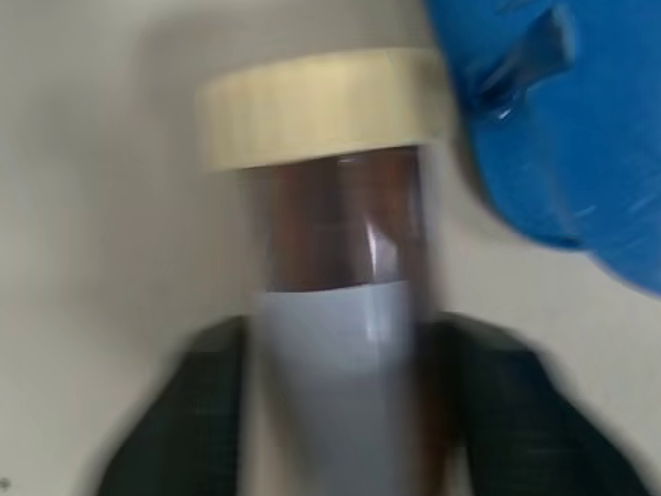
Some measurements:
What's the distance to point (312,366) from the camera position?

0.086 metres.

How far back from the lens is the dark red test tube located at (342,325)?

0.084 metres.

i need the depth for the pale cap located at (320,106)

0.078 metres.

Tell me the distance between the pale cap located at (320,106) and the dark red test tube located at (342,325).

0.030 metres.

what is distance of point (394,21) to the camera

0.093 metres.

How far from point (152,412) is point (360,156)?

0.044 metres.

